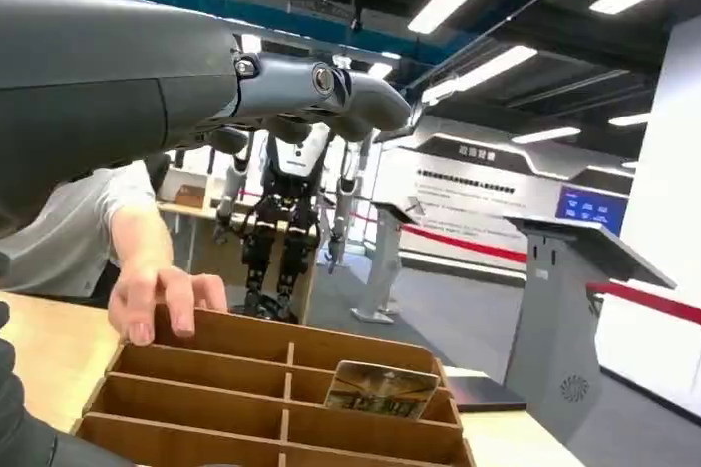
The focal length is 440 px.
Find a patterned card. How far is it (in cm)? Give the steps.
Pixel: (381, 389)
Opposite edges: (331, 383), (432, 396)
Span in the image = √((432 - 331)² + (396 - 383)²) = 102 px
Actual span ≈ 5.6 cm
Distance from the camera = focal length · actual span / span in the image = 440 · 5.6 / 102 = 24.2 cm
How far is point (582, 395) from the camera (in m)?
1.33
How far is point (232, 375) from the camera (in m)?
0.26
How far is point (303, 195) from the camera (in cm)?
218.0
